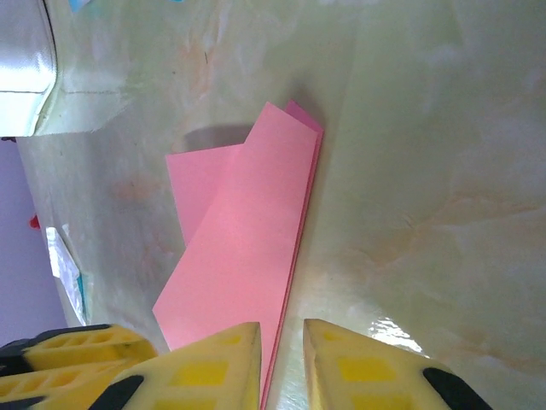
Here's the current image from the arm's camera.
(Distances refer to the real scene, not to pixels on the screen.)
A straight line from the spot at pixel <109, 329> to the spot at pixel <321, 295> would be 132 mm long.
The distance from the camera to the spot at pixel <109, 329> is 181 mm.
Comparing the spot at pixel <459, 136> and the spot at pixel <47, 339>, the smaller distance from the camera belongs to the spot at pixel <459, 136>.
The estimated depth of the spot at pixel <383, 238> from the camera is 90 mm.
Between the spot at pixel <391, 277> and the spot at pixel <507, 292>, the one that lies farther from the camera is the spot at pixel <391, 277>.
